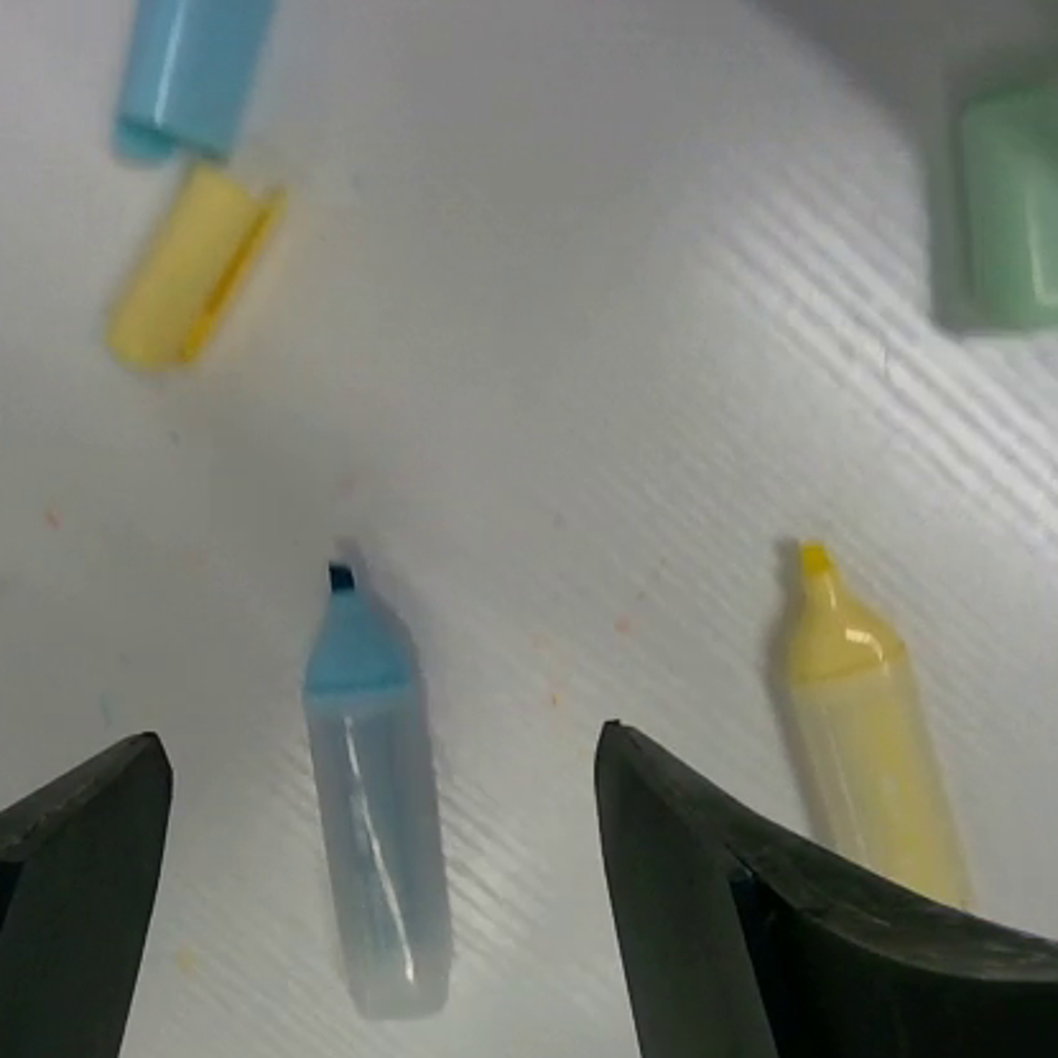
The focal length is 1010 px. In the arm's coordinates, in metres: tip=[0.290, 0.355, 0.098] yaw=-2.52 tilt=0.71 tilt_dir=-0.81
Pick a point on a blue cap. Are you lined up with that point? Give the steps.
Blue cap: at (192, 62)
Going straight down, the gripper lands at: (431, 650)
Gap right in the image ~ -0.039 m
Gap up in the image ~ 0.113 m
Image right, in the arm's axes = (cos(yaw), sin(yaw)) = (cos(-2.52), sin(-2.52)) = (-0.813, -0.582)
Image up, in the arm's axes = (-sin(yaw), cos(yaw)) = (0.582, -0.813)
Move = gap right * image right + gap up * image up = -0.039 * (-0.813, -0.582) + 0.113 * (0.582, -0.813) = (0.097, -0.069) m
Target = tip + move = (0.290, 0.355) + (0.097, -0.069) = (0.387, 0.286) m
Distance to move = sqrt(0.097**2 + (-0.069)**2) = 0.119 m
Lined up (within 0.02 m)? 0.119 >= 0.02, so no
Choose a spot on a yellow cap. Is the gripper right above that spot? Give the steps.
Yellow cap: at (202, 253)
Going straight down, the gripper lands at: (431, 650)
Gap right in the image ~ -0.040 m
Gap up in the image ~ 0.080 m
Image right, in the arm's axes = (cos(yaw), sin(yaw)) = (cos(-2.52), sin(-2.52)) = (-0.813, -0.582)
Image up, in the arm's axes = (-sin(yaw), cos(yaw)) = (0.582, -0.813)
Move = gap right * image right + gap up * image up = -0.040 * (-0.813, -0.582) + 0.080 * (0.582, -0.813) = (0.079, -0.042) m
Target = tip + move = (0.290, 0.355) + (0.079, -0.042) = (0.369, 0.313) m
Distance to move = sqrt(0.079**2 + (-0.042)**2) = 0.089 m
Lined up (within 0.02 m)? 0.089 >= 0.02, so no
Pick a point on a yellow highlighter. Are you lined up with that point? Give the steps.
Yellow highlighter: at (865, 740)
Going straight down, the gripper lands at: (431, 650)
Gap right in the image ~ 0.089 m
Gap up in the image ~ -0.015 m
Image right, in the arm's axes = (cos(yaw), sin(yaw)) = (cos(-2.52), sin(-2.52)) = (-0.813, -0.582)
Image up, in the arm's axes = (-sin(yaw), cos(yaw)) = (0.582, -0.813)
Move = gap right * image right + gap up * image up = 0.089 * (-0.813, -0.582) + (-0.015) * (0.582, -0.813) = (-0.081, -0.040) m
Target = tip + move = (0.290, 0.355) + (-0.081, -0.040) = (0.209, 0.315) m
Distance to move = sqrt((-0.081)**2 + (-0.040)**2) = 0.090 m
Lined up (within 0.02 m)? 0.090 >= 0.02, so no
